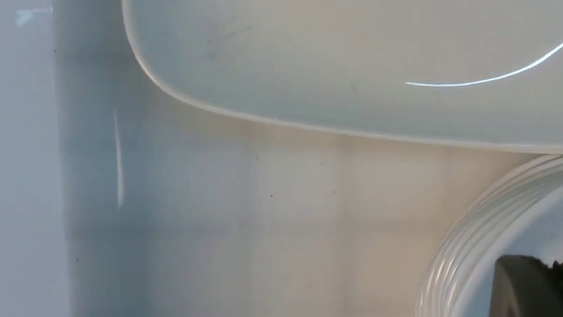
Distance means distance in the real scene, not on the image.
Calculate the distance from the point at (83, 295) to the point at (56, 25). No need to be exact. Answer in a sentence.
My estimate is 12 centimeters.
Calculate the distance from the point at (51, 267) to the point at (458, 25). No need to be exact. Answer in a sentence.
My estimate is 21 centimeters.
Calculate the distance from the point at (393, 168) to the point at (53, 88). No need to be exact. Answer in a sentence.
My estimate is 16 centimeters.
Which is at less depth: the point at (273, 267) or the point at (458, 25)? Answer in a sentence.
The point at (458, 25) is nearer the lens.
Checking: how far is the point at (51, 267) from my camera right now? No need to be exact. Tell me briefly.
Somewhere near 29 centimeters.
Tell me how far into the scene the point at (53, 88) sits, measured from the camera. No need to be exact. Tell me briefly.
28 centimeters, roughly.
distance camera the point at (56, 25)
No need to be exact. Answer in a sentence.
The point at (56, 25) sits about 28 centimeters away.
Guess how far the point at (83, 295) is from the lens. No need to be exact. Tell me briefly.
Depth: 29 centimeters.
